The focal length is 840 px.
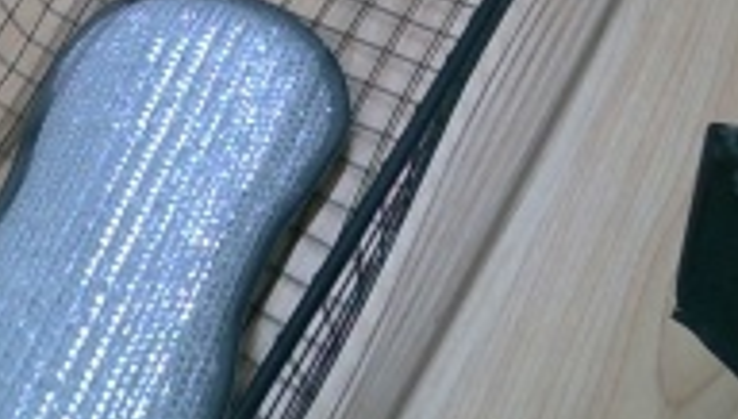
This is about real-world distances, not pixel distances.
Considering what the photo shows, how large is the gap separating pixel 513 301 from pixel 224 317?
80mm

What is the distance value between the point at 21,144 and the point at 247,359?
0.09 m

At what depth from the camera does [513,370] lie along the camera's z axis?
240 mm

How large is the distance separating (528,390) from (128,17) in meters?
0.16

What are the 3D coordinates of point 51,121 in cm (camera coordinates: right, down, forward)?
(-9.7, -2.7, 24.4)

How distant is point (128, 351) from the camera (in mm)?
217

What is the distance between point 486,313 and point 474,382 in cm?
1.9

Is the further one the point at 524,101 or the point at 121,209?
the point at 524,101

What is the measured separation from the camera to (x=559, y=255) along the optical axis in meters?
0.25

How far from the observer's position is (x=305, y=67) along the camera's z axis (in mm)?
254

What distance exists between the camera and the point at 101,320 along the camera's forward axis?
0.22m

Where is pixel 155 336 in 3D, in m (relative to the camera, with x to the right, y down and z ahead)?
(-0.057, 0.034, 0.219)

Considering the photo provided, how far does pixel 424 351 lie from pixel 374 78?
0.09 metres

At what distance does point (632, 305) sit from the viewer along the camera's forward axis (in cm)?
24.5

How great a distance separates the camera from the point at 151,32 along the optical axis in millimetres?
257

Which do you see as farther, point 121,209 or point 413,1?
point 413,1

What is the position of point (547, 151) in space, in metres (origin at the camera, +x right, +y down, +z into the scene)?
(0.051, -0.018, 0.261)

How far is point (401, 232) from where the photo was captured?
9.99 inches

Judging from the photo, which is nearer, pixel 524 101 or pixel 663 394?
pixel 663 394

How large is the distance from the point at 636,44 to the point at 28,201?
19.0cm

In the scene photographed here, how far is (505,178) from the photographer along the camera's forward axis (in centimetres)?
25.8
